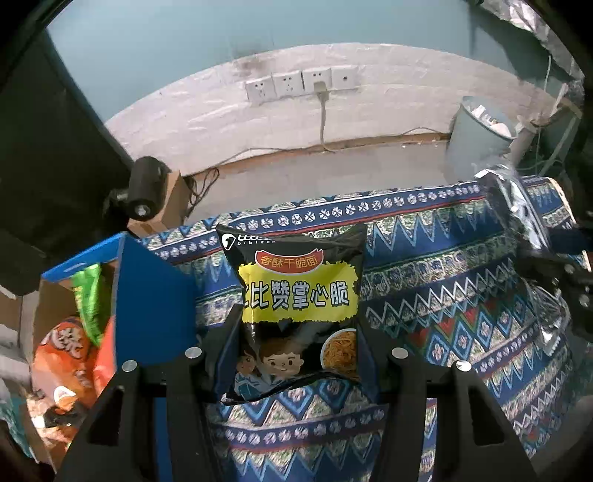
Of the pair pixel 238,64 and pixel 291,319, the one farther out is pixel 238,64.
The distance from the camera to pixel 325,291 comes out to 10.3 centimeters.
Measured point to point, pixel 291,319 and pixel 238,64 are 67.2 centimeters apart.
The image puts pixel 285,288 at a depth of 10.1 centimeters.
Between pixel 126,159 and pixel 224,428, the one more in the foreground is pixel 224,428.
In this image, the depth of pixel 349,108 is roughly 64.0 centimeters.
